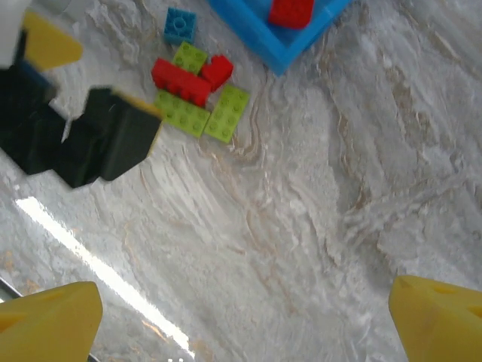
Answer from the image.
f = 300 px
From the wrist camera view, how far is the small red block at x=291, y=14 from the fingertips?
34 cm
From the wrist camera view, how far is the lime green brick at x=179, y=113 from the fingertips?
28 cm
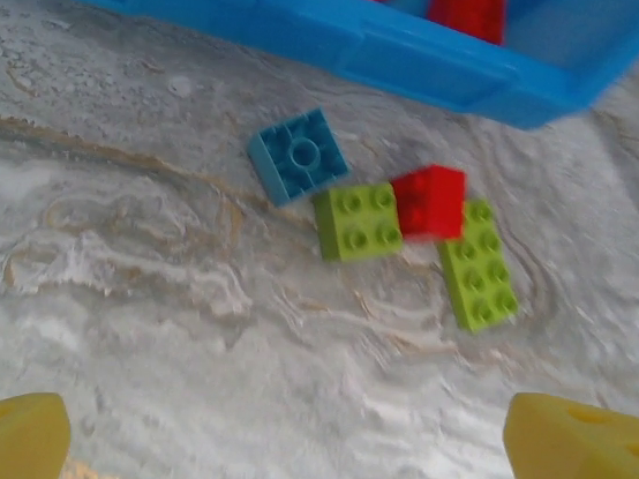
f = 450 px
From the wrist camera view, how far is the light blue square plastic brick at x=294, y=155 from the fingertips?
13 cm
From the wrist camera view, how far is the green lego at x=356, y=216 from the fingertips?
12 cm
